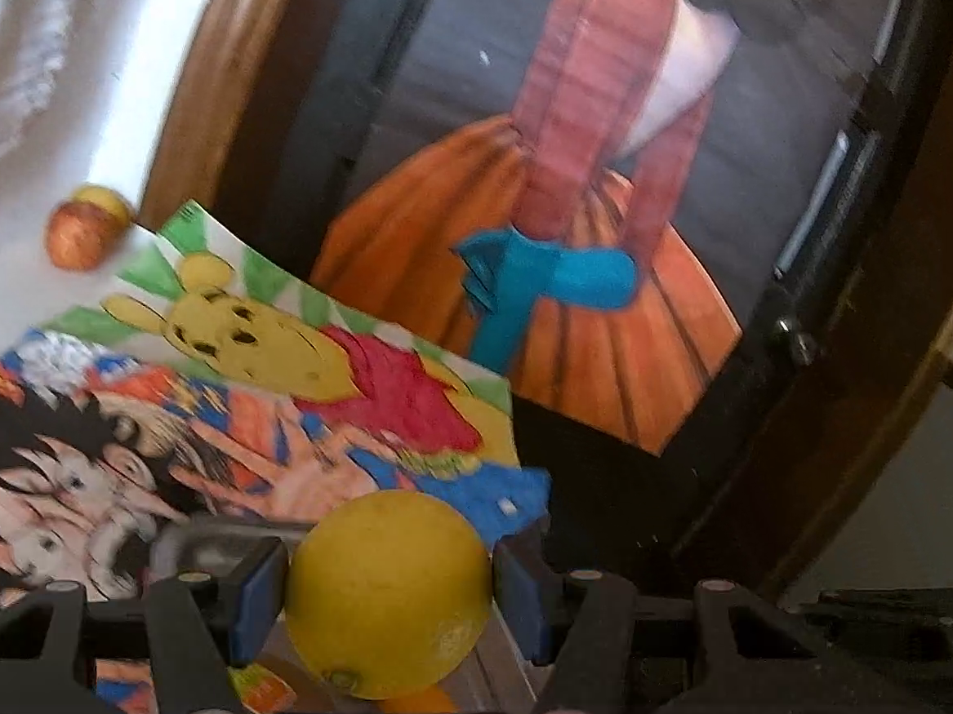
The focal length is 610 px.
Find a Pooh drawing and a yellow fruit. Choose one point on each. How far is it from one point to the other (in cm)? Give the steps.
Pooh drawing: pixel (318, 358), depth: about 50.9 cm
Yellow fruit: pixel (109, 200), depth: about 49.8 cm
Offset across the image: about 25.0 cm
Depth offset = 50.9 - 49.8 = 1.1 cm
Total distance = sqrt(offset across the image^2 + depth offset^2) = sqrt(25.0^2 + 1.1^2) = 25.0 cm
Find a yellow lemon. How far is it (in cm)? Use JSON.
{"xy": [388, 593], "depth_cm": 12.2}
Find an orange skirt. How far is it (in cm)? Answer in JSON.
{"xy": [563, 228], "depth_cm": 74.3}
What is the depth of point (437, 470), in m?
0.38
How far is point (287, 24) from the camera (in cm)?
63.4
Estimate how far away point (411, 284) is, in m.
0.80
